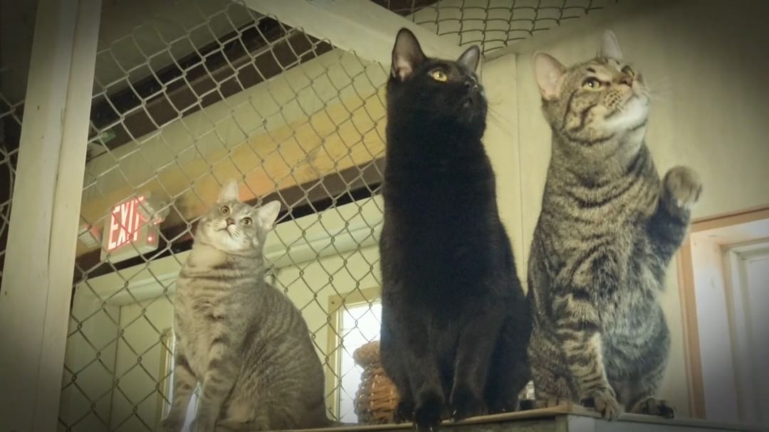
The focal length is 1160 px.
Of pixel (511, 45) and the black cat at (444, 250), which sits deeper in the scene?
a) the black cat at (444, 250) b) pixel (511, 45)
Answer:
b) pixel (511, 45)
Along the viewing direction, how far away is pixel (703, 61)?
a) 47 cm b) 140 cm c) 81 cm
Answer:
b) 140 cm
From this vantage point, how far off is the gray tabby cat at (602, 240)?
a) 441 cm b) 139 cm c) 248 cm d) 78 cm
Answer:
b) 139 cm
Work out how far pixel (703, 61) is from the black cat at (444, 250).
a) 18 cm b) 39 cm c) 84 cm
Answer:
b) 39 cm
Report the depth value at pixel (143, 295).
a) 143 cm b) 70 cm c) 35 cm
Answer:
a) 143 cm
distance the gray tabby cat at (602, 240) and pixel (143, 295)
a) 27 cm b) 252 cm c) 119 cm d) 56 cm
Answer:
d) 56 cm
